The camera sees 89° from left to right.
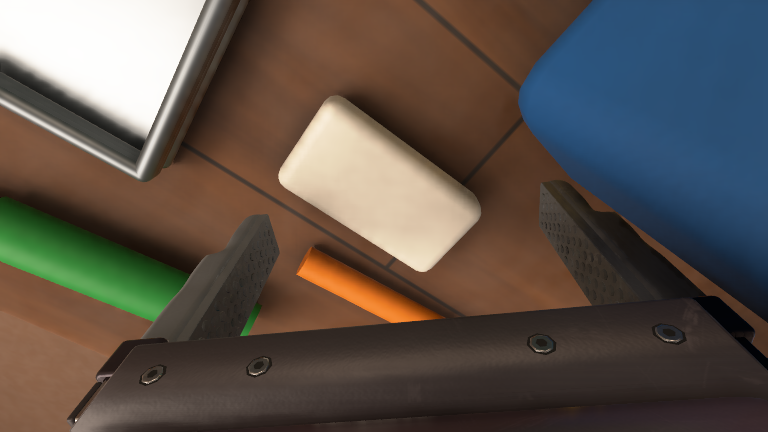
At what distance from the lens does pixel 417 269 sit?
0.615 feet

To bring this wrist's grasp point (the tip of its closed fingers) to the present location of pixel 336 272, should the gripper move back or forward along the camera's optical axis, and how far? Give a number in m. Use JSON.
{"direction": "forward", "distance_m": 0.035}

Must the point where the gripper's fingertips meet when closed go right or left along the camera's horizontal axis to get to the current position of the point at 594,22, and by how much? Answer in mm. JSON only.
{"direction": "right", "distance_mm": 38}

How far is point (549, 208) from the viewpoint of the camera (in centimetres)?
14.5

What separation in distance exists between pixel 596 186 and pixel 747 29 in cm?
3.9

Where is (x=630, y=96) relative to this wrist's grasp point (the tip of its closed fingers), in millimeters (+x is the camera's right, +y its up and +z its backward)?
(39, 24, 90)

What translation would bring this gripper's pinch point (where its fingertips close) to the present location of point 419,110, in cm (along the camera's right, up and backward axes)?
(0.8, 4.8, -0.9)

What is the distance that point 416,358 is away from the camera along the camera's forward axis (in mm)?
68

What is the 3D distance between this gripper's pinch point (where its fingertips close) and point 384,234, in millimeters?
17

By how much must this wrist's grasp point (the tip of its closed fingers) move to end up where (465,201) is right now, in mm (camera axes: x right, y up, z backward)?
(28, 8, -7)

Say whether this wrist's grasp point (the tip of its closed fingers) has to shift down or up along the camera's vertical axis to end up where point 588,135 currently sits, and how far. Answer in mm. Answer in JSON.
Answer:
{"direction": "up", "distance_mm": 18}

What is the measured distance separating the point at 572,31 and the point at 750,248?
59mm

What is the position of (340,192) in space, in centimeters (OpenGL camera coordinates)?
(-1.9, 1.0, -16.7)

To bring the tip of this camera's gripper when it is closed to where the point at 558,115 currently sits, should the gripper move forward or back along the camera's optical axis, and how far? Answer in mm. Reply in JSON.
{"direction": "back", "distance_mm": 77}

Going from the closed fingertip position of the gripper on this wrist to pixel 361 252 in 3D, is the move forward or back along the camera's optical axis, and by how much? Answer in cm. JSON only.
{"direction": "forward", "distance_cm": 4.4}

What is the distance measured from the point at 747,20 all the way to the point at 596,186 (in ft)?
0.13

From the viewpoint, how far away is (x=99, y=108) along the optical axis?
0.542 ft

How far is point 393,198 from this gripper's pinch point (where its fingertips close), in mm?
11

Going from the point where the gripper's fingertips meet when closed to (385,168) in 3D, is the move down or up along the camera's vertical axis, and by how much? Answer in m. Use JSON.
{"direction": "up", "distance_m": 0.021}

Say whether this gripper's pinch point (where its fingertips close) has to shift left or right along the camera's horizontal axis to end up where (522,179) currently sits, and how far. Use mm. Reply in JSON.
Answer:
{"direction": "right", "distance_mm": 59}
